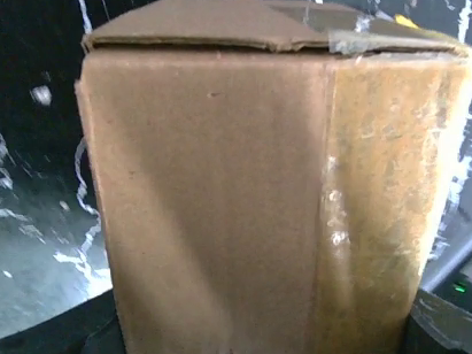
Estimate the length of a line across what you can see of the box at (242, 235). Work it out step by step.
Physical size ~ 5.9 cm
Endpoints: (105, 235), (433, 235)
Apparent size = 433 - 105 = 328 px
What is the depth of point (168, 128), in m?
0.07
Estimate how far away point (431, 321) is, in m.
0.09
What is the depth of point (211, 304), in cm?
8.4
